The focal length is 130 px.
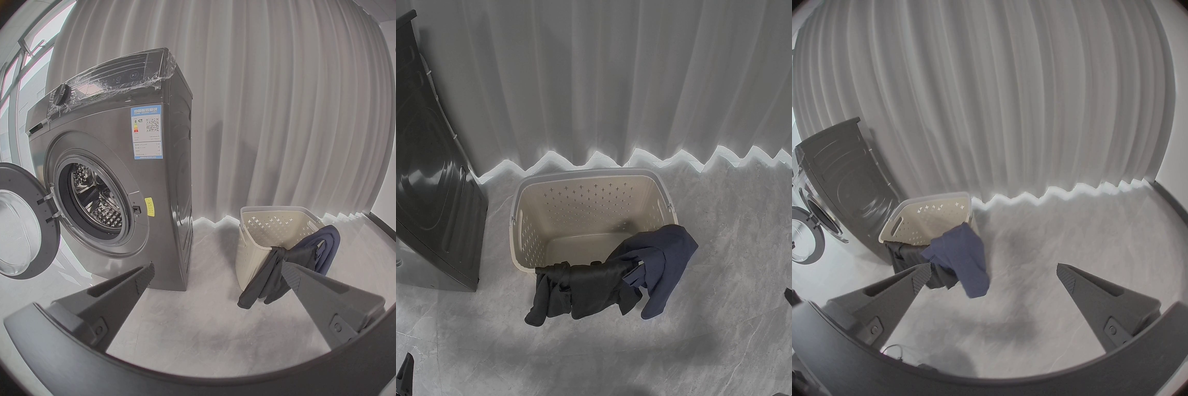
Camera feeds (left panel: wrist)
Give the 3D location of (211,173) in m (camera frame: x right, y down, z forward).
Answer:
(0.087, -0.159, 0.867)

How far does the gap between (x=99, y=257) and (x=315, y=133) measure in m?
1.39

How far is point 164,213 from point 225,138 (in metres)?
0.60

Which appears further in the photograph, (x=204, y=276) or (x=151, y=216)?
(x=204, y=276)

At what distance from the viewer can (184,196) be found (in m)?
0.51

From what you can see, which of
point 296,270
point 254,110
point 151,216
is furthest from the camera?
point 254,110

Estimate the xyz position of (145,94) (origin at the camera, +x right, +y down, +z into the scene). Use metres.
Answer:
(-0.108, -0.202, 0.218)

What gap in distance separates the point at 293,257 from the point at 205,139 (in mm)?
773

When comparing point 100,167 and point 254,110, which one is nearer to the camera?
point 100,167

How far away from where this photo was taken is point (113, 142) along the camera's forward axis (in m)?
0.27

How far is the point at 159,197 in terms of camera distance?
12.70 inches

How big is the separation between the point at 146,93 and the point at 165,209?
10.34 inches

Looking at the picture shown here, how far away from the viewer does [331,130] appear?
1.950 feet

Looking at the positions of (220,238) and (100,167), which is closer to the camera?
(100,167)

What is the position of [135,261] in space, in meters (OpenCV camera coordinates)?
(-0.240, 0.239, 0.460)

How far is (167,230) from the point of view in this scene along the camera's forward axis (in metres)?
0.37

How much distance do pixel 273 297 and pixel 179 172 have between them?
604 mm

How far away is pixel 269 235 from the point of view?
0.65 metres

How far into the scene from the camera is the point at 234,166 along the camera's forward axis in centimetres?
88.3

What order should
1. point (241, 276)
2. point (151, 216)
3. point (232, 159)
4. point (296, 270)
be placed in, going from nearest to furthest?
point (296, 270) < point (151, 216) < point (241, 276) < point (232, 159)

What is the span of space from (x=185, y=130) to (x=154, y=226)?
33.7 cm

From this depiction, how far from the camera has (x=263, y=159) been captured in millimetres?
766

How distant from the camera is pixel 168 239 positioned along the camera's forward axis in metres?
0.39
